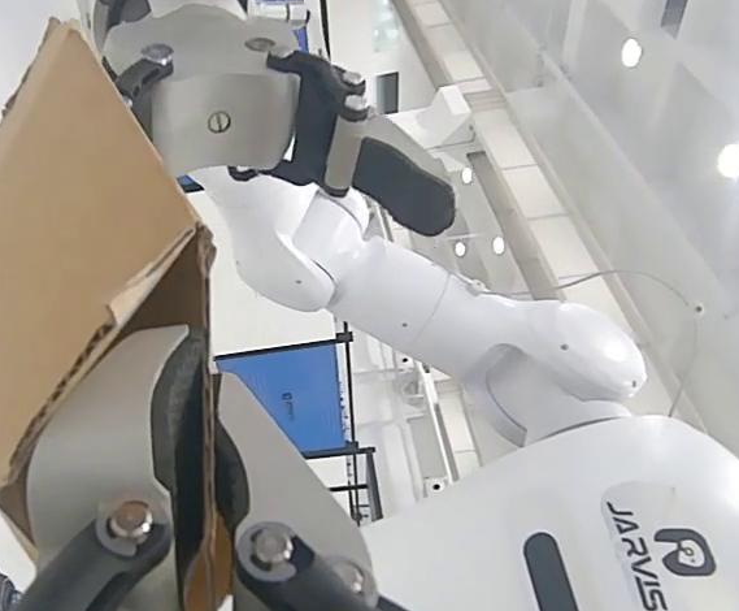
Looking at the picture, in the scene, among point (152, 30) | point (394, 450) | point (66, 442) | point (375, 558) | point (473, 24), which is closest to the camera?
point (66, 442)

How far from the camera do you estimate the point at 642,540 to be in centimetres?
41.3

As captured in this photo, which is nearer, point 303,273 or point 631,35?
point 303,273

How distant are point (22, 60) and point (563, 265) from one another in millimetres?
4677

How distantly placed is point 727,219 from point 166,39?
17.039 ft

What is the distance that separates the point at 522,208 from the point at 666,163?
1215 mm

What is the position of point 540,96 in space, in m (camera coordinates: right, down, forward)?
(1.465, -1.818, 6.209)

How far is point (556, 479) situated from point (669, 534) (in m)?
0.077

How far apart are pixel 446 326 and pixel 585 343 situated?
11.9 cm

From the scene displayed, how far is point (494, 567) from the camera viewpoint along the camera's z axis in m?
0.443

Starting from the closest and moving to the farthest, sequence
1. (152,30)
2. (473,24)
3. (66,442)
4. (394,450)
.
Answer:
(66,442) < (152,30) < (394,450) < (473,24)

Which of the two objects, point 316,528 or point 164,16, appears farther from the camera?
point 164,16

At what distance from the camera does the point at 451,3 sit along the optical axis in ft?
22.800

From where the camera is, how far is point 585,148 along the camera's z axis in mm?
5840

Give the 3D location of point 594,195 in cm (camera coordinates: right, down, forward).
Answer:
(181.3, -88.5, 584.0)

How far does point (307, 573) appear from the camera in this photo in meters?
0.081

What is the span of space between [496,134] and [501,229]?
914 mm

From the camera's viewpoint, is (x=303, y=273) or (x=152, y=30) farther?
(x=303, y=273)

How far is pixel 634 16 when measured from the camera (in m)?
5.254

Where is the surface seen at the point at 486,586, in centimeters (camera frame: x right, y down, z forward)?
(8.1, 19.2, 43.5)

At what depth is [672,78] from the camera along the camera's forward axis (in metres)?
5.088

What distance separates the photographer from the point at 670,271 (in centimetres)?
518.4

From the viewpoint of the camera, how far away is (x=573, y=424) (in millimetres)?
591
